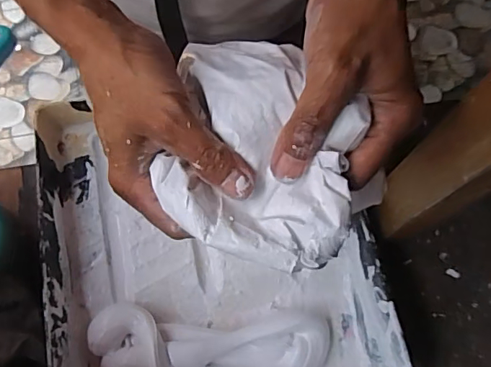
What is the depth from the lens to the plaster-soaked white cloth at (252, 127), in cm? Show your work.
Edges: (149, 176), (382, 176)
Physical span across the view ≈ 12.2 cm
Apparent span = 382 - 149 = 233 px
Focal length ≈ 480 px
Depth = focal length * physical span / apparent span = 480 * 12.2 / 233 = 25.1 cm
